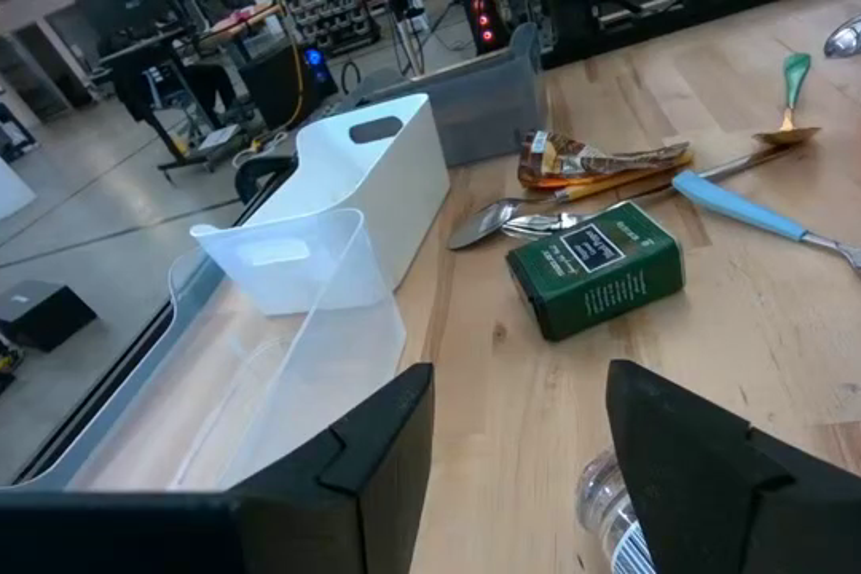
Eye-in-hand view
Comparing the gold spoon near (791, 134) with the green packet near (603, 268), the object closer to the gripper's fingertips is the green packet.
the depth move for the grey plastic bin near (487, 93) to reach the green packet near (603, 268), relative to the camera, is closer
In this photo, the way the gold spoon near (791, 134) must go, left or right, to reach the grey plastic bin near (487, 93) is left.
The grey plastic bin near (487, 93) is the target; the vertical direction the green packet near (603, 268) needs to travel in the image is up.
